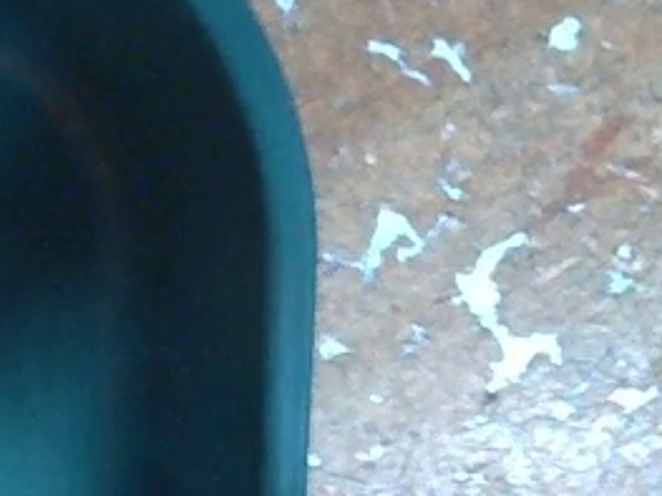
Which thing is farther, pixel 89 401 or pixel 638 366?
pixel 638 366

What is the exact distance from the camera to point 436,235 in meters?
0.181

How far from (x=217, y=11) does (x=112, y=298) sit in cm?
7.1

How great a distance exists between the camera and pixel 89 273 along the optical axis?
0.526 feet

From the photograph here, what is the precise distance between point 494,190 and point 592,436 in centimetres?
5.0

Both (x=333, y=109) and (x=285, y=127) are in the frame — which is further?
(x=333, y=109)

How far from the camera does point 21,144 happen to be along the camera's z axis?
0.157 m

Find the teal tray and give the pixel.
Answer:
[222,242]

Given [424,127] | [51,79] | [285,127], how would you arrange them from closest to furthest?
[285,127], [51,79], [424,127]

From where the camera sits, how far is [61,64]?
0.153 meters

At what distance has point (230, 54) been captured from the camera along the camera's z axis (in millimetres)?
102

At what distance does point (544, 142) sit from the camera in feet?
0.610

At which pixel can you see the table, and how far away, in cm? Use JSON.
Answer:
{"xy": [612, 117], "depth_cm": 18.9}

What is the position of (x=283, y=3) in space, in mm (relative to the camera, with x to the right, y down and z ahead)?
(-9, -41, 172)

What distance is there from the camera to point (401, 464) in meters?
0.181

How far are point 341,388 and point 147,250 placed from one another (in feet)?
0.146

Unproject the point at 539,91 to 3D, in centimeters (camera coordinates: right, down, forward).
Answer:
(3.6, -2.7, 18.5)

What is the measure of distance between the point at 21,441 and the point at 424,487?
7.4 centimetres

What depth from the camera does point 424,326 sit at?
0.181m
